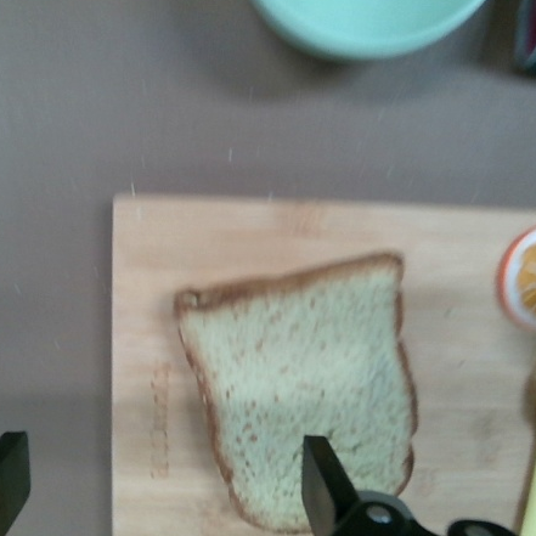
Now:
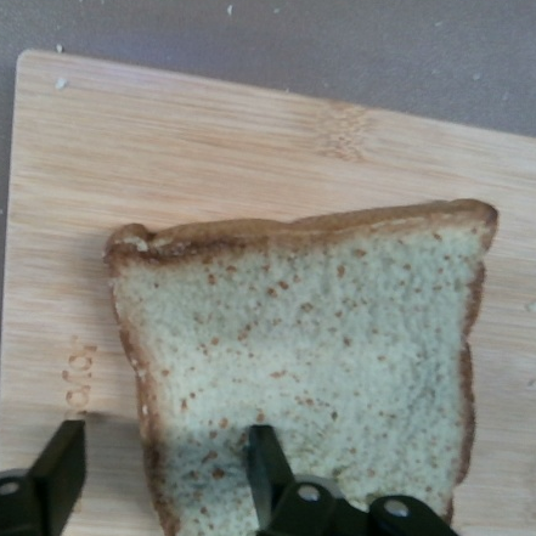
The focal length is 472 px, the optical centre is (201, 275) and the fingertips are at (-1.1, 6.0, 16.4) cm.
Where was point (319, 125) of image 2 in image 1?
[291, 216]
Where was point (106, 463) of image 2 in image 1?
[181, 440]
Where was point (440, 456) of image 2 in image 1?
[397, 415]
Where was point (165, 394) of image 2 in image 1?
[216, 389]
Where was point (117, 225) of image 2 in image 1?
[176, 289]
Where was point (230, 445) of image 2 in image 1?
[259, 419]
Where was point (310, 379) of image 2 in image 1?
[303, 372]
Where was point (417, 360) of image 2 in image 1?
[369, 353]
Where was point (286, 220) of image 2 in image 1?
[278, 274]
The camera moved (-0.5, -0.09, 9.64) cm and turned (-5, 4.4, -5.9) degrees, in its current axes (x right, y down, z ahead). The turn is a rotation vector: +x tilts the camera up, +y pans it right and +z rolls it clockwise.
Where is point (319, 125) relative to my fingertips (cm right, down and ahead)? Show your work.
Match in image 1: (291, 216)
Lens distortion: small
With the camera's turn undone = (291, 216) rotated by (5, -4.4, 5.9) degrees = (263, 182)
Shift in y = 182 - 125 = 57 px
Pixels from centre = 182 - 275 = -93 px
Depth = (focal length * move down - pixels from centre * move ahead) / shift = (472 * (-0.09) - (-93) * 9.64) / 57 = (-42.48 - (-896.52)) / 57 = 854.04 / 57 = 15.0 cm
Right of the camera = (x - centre x) * depth / focal length = (319 - 201) * 15.0 / 472 = 3.8 cm
Down from the camera = (y - centre y) * depth / focal length = (125 - 275) * 15.0 / 472 = -4.8 cm
Offset = (right, down, depth) - fingertips = (3.8, -4.8, 15.0) - (-1.1, 6.0, 16.4) = (4.9, -10.8, -1.4) cm
Between the fingers? no
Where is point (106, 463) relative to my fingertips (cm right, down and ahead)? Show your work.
Match in image 1: (181, 440)
Lens distortion: small
With the camera's turn undone = (181, 440) rotated by (5, -4.4, 5.9) degrees = (131, 391)
Shift in y = 391 - 463 = -72 px
Pixels from centre = 391 - 275 = 116 px
Depth = (focal length * move down - pixels from centre * move ahead) / shift = (472 * (-0.09) - 116 * 9.64) / (-72) = (-42.48 - 1118.24) / (-72) = -1160.72 / (-72) = 16.1 cm
Right of the camera = (x - centre x) * depth / focal length = (106 - 201) * 16.1 / 472 = -3.2 cm
Down from the camera = (y - centre y) * depth / focal length = (463 - 275) * 16.1 / 472 = 6.4 cm
Offset = (right, down, depth) - fingertips = (-3.2, 6.4, 16.1) - (-1.1, 6.0, 16.4) = (-2.1, 0.4, -0.3) cm
Between the fingers? maybe
